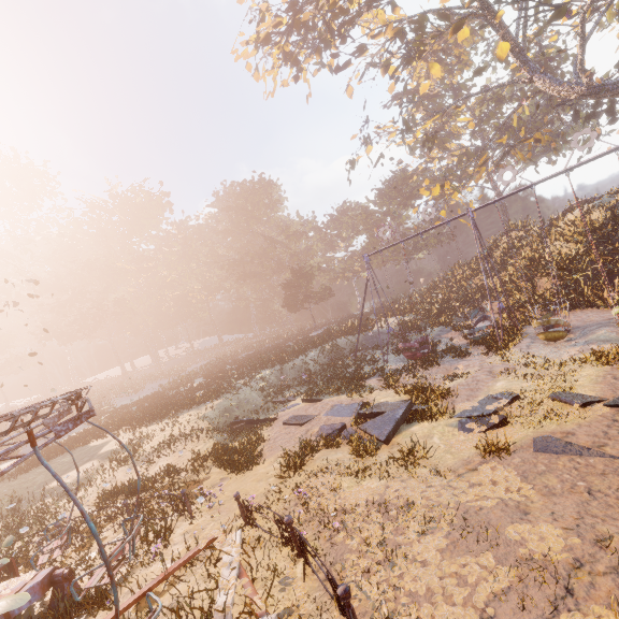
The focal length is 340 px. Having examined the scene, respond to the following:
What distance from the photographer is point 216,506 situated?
8.62 meters

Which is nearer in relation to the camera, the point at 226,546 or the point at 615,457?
the point at 226,546

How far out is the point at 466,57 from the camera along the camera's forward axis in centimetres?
4171

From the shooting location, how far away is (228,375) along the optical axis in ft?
91.7

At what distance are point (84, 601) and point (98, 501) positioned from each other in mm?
6815

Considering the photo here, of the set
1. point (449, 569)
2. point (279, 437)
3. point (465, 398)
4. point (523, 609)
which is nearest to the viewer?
point (523, 609)

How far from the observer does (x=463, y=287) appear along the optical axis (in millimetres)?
29638

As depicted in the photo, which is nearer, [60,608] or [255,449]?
[60,608]

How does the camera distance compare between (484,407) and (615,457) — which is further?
(484,407)

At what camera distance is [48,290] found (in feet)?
163

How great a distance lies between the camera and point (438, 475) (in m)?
7.33

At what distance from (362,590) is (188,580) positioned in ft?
11.5

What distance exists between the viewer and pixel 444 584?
4.46 metres

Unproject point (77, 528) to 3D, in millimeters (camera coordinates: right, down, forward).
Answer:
(-6925, 6549, 9868)

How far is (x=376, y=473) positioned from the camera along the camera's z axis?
7.93 metres

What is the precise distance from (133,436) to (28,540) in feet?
26.5

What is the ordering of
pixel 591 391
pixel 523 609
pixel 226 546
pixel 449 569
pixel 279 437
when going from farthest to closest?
pixel 279 437 → pixel 591 391 → pixel 226 546 → pixel 449 569 → pixel 523 609

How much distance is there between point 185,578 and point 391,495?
4229 millimetres

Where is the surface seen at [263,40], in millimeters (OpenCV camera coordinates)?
(-2874, -16630, 21836)

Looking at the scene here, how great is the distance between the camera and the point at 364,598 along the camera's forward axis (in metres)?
4.67

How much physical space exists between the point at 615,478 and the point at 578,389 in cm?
403

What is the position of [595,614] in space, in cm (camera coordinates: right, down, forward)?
(301, 322, 360)

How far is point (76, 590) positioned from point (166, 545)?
5.67ft
